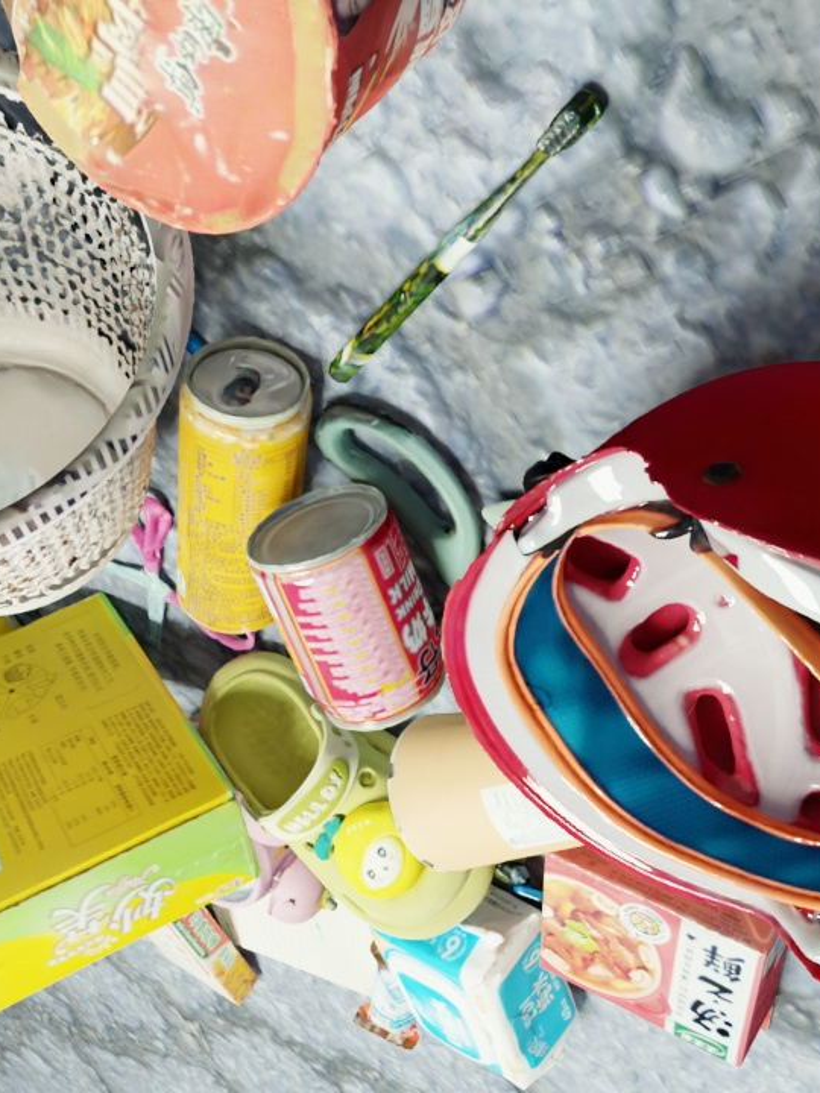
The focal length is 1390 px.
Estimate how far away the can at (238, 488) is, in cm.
65.1
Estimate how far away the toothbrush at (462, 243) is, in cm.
52.7
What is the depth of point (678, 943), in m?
0.67
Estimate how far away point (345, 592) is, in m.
0.58
